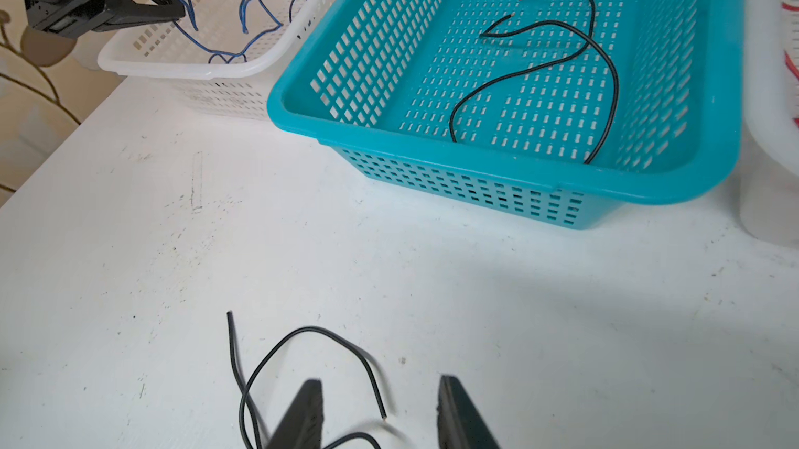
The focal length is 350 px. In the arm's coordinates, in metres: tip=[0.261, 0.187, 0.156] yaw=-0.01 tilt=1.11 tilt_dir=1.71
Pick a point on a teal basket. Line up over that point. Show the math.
Teal basket: pixel (392, 58)
Going straight down, the gripper lands at: (447, 440)
Gap right in the picture ≈ -0.016 m
Gap up in the picture ≈ 0.302 m
Picture right, in the arm's axes = (cos(yaw), sin(yaw)) = (cos(-0.01), sin(-0.01)) = (1.000, -0.010)
Picture up, in the arm's axes = (-sin(yaw), cos(yaw)) = (0.010, 1.000)
Move = gap right × picture right + gap up × picture up = -0.016 × (1.000, -0.010) + 0.302 × (0.010, 1.000) = (-0.013, 0.302) m
New position = tip + move = (0.261, 0.187) + (-0.013, 0.302) = (0.248, 0.489) m
Distance to move = √((-0.013)² + 0.302²) = 0.302 m
Lined up before the move (within 0.02 m)? 0.302 ≥ 0.02, so no
